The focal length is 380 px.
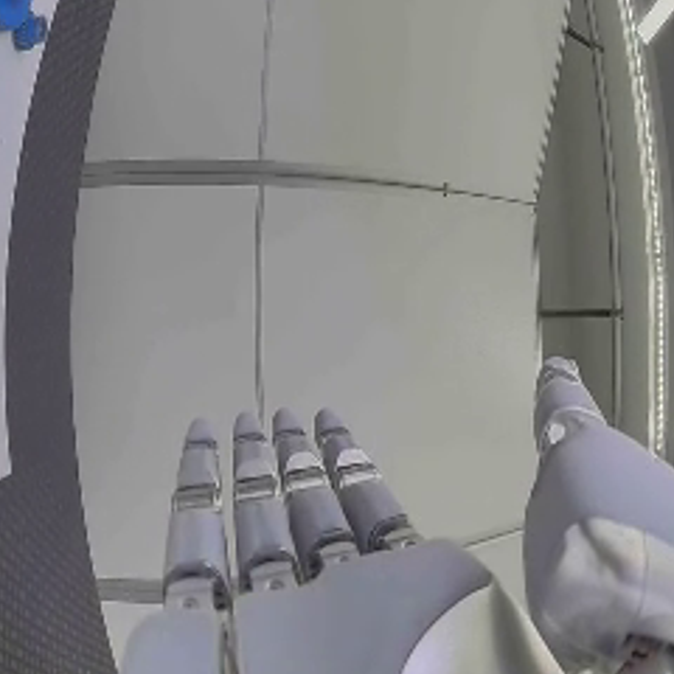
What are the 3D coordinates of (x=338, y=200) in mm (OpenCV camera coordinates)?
(-3, -309, 1064)

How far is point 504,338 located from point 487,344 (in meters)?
0.074

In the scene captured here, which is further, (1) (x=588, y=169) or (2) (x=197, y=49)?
(1) (x=588, y=169)

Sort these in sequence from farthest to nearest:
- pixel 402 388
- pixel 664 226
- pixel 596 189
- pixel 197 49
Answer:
pixel 596 189 → pixel 664 226 → pixel 402 388 → pixel 197 49

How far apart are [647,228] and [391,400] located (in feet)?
5.434

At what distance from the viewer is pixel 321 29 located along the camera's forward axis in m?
0.914

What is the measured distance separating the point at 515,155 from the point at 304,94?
2.519 feet

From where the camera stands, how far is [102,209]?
0.882m

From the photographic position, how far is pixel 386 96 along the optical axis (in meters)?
1.026

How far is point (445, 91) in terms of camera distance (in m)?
1.053

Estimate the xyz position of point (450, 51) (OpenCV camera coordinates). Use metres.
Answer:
(0.317, -0.707, 1.001)

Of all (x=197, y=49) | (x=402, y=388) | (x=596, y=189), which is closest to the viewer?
(x=197, y=49)

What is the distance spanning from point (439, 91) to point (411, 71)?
108mm

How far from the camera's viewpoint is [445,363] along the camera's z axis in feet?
3.763

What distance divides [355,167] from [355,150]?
4.0 centimetres

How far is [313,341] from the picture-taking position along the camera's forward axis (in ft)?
3.368

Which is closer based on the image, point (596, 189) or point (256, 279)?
point (256, 279)

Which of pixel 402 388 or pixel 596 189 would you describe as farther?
pixel 596 189

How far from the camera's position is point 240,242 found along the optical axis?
3.145 feet

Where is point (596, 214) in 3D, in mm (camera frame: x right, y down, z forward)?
(1527, -596, 1854)

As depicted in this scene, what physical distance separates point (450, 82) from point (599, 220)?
4.791 ft

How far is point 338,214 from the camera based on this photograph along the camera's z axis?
1.066 meters

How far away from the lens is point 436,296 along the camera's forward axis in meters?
1.142
